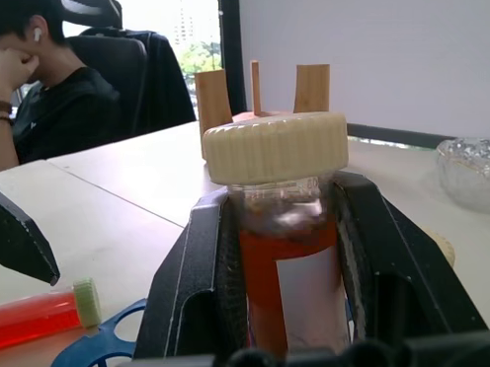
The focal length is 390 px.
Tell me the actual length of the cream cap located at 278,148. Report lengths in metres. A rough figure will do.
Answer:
0.03
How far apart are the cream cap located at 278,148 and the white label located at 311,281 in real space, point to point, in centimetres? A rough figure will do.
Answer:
3
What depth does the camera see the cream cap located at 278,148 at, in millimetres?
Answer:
78
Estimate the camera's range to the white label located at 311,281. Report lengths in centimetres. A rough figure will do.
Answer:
9
